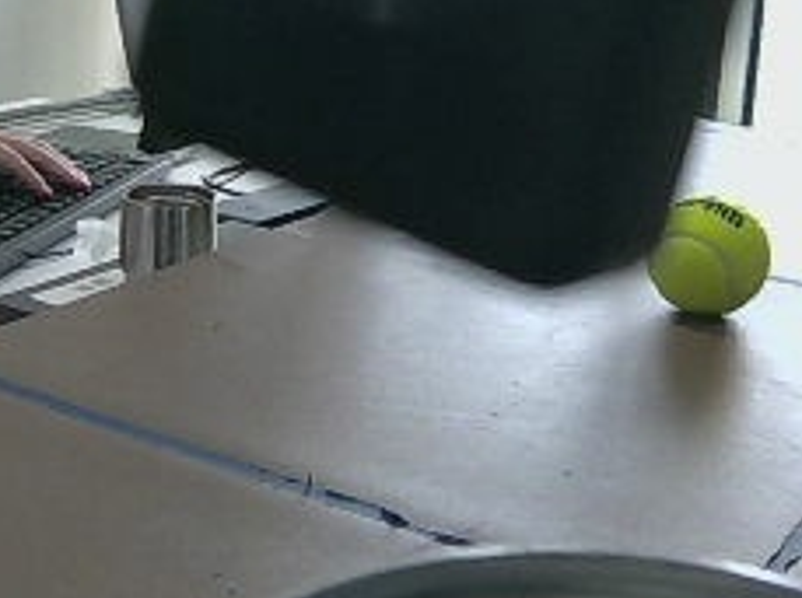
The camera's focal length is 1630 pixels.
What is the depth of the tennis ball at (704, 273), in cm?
86.9
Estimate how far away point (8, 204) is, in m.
1.30
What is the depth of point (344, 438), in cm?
69.7
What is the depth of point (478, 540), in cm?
61.3
